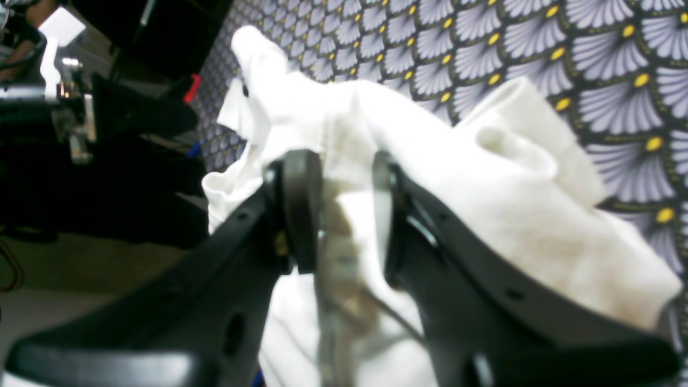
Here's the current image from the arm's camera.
Q1. Estimate how far from the lens the point at (357, 21) is. Answer in cm.
A1. 25.6 centimetres

Q2. Estimate how far from the lens the point at (683, 246) is. Answer in cm.
A2. 9.7 centimetres

Q3. Estimate how far from the lens the point at (159, 366) is. Answer in cm.
A3. 3.9 centimetres

Q4. Estimate how far from the lens the point at (665, 83) is. Answer in cm.
A4. 10.9 centimetres

Q5. Estimate how far from the lens the point at (276, 240) is. Answer in cm.
A5. 9.3 centimetres

Q6. Estimate how far from the lens the point at (421, 86) is. Answer in cm.
A6. 19.0 centimetres

Q7. Give the 3D distance separating the point at (421, 86) and the point at (683, 246). Answer in cm.
A7. 14.3 centimetres

